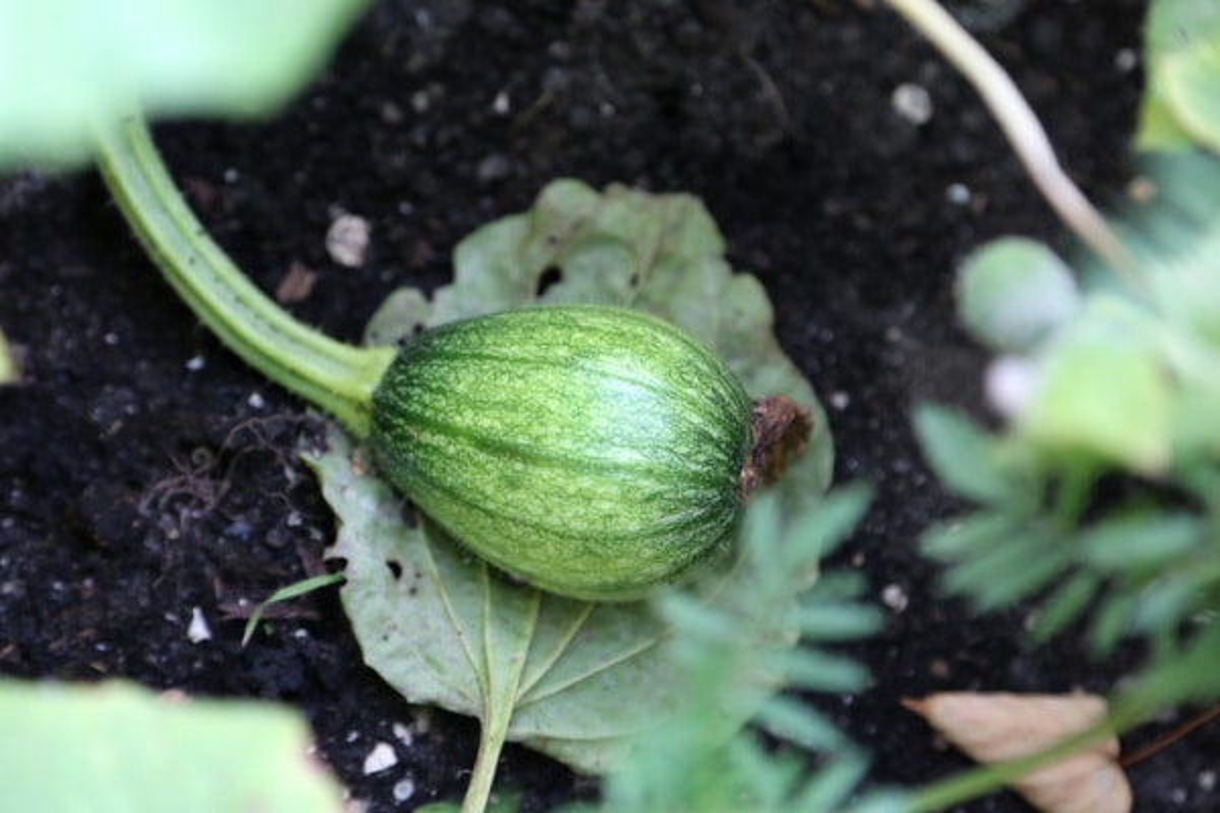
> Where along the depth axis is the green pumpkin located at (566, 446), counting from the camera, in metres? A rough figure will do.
The depth is 0.57m.
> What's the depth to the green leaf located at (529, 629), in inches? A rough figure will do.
Estimated at 24in.
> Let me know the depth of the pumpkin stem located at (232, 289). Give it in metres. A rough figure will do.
Close to 0.61m.
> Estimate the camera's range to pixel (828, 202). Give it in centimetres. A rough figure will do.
Somewhere near 67cm.
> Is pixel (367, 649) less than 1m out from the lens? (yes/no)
yes
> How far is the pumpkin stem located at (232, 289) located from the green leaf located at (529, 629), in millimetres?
Approximately 116mm.
